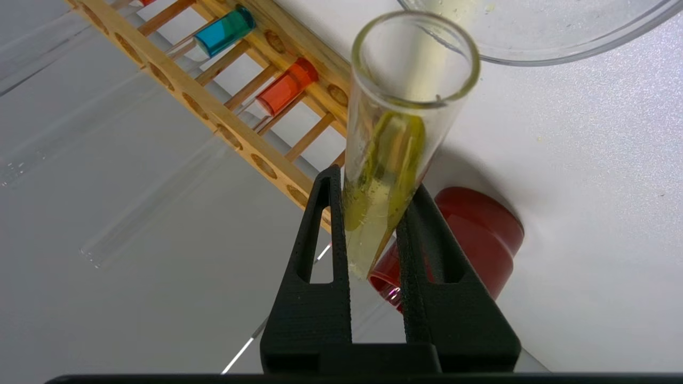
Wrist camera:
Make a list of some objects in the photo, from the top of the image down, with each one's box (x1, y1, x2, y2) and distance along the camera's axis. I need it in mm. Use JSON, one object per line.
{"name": "clear glass dish", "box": [398, 0, 683, 66], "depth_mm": 144}
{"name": "wooden test tube rack", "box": [65, 0, 351, 209], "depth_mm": 240}
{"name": "red plastic cup", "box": [369, 187, 524, 311], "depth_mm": 226}

